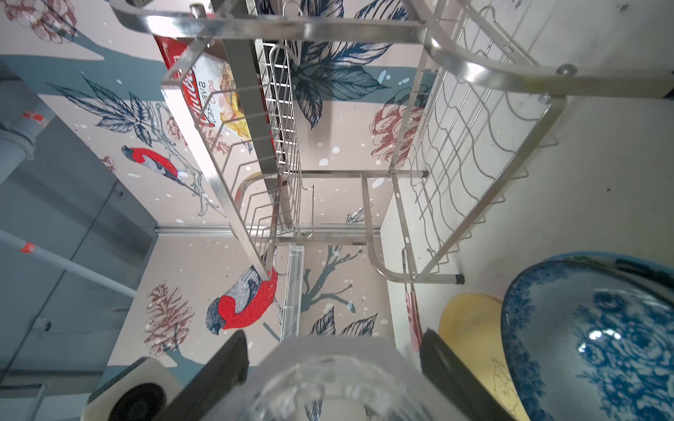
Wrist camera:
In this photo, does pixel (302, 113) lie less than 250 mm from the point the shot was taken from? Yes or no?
no
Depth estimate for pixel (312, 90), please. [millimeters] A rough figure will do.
around 574 mm
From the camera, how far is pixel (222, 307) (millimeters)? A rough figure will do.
around 865 mm
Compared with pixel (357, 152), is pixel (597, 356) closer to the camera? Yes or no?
yes
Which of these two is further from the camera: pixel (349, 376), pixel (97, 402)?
pixel (97, 402)
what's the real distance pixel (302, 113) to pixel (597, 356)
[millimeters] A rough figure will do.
around 625 mm
